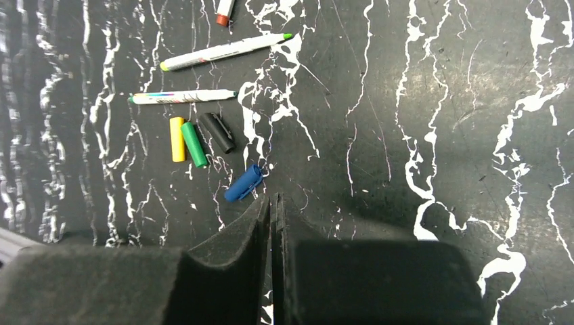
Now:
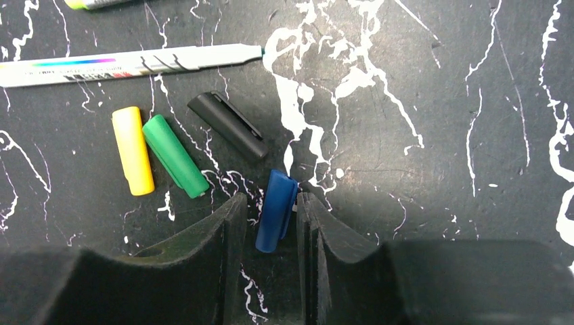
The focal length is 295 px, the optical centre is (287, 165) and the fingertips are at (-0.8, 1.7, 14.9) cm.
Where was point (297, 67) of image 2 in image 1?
[253, 102]
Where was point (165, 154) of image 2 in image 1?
[188, 143]
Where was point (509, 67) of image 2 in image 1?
[374, 110]
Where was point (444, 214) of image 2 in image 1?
[332, 205]
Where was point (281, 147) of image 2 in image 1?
[242, 146]
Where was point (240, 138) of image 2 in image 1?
[219, 138]
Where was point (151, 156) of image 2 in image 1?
[185, 143]
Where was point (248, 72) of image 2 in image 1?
[231, 103]
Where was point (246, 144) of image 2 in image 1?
[222, 142]
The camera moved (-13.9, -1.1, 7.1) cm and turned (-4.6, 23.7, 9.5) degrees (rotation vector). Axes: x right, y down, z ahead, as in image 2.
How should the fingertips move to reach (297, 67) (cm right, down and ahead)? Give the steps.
Match in image 1: (253, 102)
Lens distortion: small
Without the rotation = (253, 102) rotated by (4.6, -23.7, -9.5) degrees = (98, 83)
Parallax in x = 98 - 297 = -199 px
Pixels from centre = 98 - 287 = -189 px
Depth = (focal length · move right - pixels from centre · move ahead) / parallax = (295 · (-13.9) - (-189) · 7.1) / (-199) = (-4100.5 - (-1341.9)) / (-199) = -2758.6 / (-199) = 13.9 cm
Right of the camera = (x - centre x) · depth / focal length = (297 - 287) · 13.9 / 295 = 0.5 cm
Down from the camera = (y - centre y) · depth / focal length = (67 - 165) · 13.9 / 295 = -4.6 cm
Offset = (right, down, depth) - fingertips = (0.5, -4.6, 13.9) - (-0.8, 1.7, 14.9) = (1.3, -6.3, -1.0) cm
Would the fingertips close on that exact spot? no
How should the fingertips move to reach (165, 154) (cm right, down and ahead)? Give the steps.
Match in image 1: (188, 143)
Lens distortion: small
Without the rotation = (188, 143) rotated by (4.6, -23.7, -9.5) degrees = (12, 143)
Parallax in x = 12 - 165 = -153 px
Pixels from centre = 12 - 287 = -275 px
Depth = (focal length · move right - pixels from centre · move ahead) / parallax = (295 · (-13.9) - (-275) · 7.1) / (-153) = (-4100.5 - (-1952.5)) / (-153) = -2148 / (-153) = 14.0 cm
Right of the camera = (x - centre x) · depth / focal length = (165 - 287) · 14.0 / 295 = -5.8 cm
Down from the camera = (y - centre y) · depth / focal length = (154 - 165) · 14.0 / 295 = -0.5 cm
Offset = (right, down, depth) - fingertips = (-5.8, -0.5, 14.0) - (-0.8, 1.7, 14.9) = (-5.0, -2.2, -0.9) cm
Would the fingertips close on that exact spot? no
